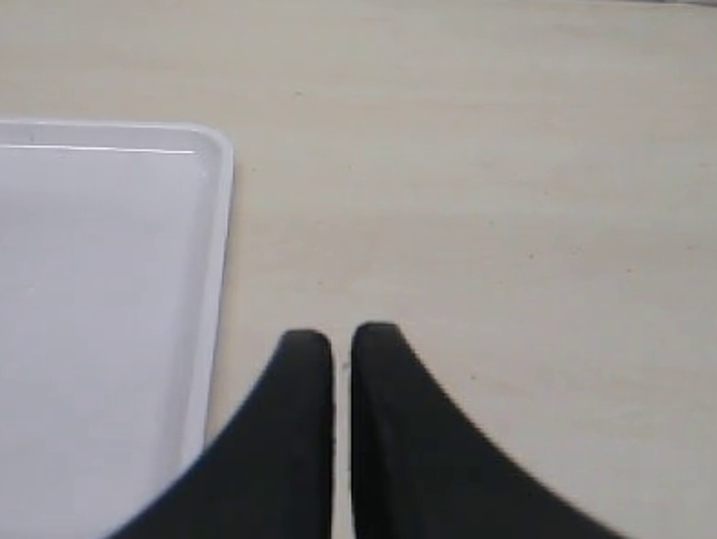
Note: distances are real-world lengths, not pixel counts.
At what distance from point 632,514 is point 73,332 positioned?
0.771 feet

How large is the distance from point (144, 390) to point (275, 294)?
3.10 inches

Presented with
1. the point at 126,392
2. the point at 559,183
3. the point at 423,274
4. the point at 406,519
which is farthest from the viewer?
the point at 559,183

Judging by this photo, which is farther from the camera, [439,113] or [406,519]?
[439,113]

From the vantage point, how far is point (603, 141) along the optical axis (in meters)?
0.542

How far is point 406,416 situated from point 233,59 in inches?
20.69

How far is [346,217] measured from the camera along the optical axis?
0.465 meters

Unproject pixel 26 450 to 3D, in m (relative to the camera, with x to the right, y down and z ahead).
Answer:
(-0.125, 0.068, 0.342)

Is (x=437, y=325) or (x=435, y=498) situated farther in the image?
(x=437, y=325)

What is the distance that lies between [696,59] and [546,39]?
4.00 inches

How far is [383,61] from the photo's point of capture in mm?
599

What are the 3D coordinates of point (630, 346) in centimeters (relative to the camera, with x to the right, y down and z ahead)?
(12.0, 3.3, 41.2)

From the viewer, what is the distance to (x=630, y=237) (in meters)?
0.471

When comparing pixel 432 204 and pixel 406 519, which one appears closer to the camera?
pixel 406 519

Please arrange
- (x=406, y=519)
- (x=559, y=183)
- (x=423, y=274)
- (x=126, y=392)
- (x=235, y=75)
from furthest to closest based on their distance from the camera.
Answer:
(x=235, y=75), (x=559, y=183), (x=423, y=274), (x=126, y=392), (x=406, y=519)

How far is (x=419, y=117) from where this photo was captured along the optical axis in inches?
21.56

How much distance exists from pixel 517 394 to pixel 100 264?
0.651 ft

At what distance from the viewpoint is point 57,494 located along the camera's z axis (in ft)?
1.081

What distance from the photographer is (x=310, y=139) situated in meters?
0.518

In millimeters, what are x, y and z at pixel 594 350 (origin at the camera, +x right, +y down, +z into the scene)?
(103, 35, 408)

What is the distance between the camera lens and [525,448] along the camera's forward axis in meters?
0.364

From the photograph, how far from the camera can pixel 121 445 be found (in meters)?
0.347

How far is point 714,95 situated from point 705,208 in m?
0.136
